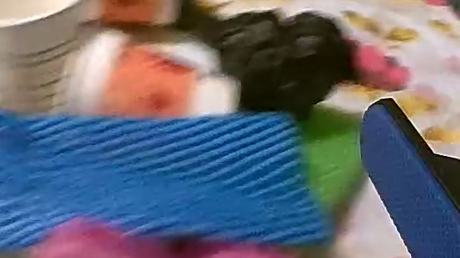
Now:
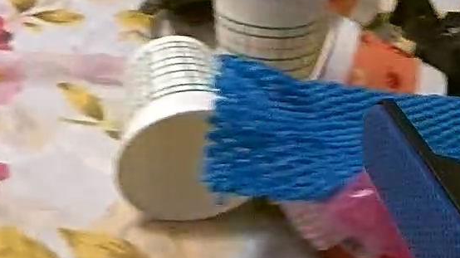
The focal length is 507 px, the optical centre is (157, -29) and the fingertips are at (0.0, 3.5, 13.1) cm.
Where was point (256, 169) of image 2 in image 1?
out of view
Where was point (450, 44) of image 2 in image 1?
[234, 53]
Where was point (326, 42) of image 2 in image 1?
[75, 67]
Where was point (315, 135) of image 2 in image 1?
[31, 177]
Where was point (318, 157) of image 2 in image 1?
[31, 201]
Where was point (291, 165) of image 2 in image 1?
out of view
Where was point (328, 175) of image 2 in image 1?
[40, 221]
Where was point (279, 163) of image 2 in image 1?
out of view
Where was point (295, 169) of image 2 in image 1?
[1, 216]
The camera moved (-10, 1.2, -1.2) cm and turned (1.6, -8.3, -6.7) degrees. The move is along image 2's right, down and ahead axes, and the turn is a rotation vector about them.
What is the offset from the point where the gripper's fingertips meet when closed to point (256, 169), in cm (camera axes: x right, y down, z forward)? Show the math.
In image 1: out of view, so can't triangulate
Depth by eye ≈ 17.9 cm
Right of the camera ≈ 3.8 cm
Down from the camera ≈ 7.5 cm
Offset = (right, down, depth) - fingertips = (3.8, 7.5, 17.9) - (0.0, 3.5, 13.1) = (3.8, 4.0, 4.8) cm
Between the fingers? no
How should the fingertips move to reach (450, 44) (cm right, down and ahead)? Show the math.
In image 1: (234, 53)
Lens distortion: too large to triangulate
Depth by eye ≈ 25.9 cm
Right of the camera ≈ 17.2 cm
Down from the camera ≈ 4.3 cm
Offset = (right, down, depth) - fingertips = (17.2, 4.3, 25.9) - (0.0, 3.5, 13.1) = (17.2, 0.8, 12.8) cm
Between the fingers? no
